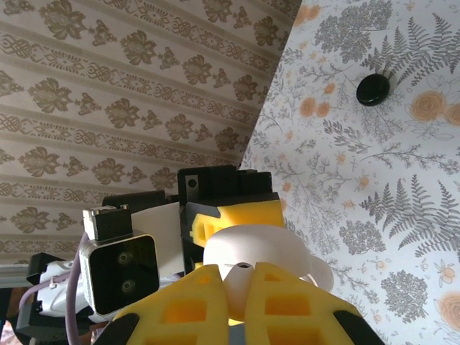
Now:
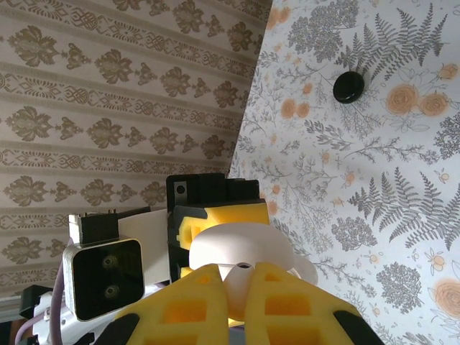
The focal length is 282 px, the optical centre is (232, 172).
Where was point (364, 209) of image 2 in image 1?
[376, 214]
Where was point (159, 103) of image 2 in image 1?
[179, 90]
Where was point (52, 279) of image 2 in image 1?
[55, 251]
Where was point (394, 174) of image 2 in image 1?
[411, 181]
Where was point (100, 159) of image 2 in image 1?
[115, 139]
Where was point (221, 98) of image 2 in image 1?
[239, 91]
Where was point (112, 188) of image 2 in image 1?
[123, 169]
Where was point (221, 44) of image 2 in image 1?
[246, 37]
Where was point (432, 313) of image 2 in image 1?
[436, 325]
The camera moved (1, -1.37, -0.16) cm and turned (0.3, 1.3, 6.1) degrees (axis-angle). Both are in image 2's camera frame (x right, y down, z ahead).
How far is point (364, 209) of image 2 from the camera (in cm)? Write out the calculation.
In image 1: (376, 214)
Lens distortion: small
Corrected for the turn = (376, 214) rotated by (-0.3, -1.3, -6.1) degrees = (372, 200)
Shift in y = 200 - 209 = -9 px, too small to triangulate
Depth ≈ 41.2 cm
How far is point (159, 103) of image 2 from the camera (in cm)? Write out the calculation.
In image 1: (179, 90)
Lens distortion: small
Corrected for the turn = (179, 90) rotated by (-0.3, -1.3, -6.1) degrees = (164, 98)
Shift in x = 164 - 159 = 5 px, too small to triangulate
Depth ≈ 64.9 cm
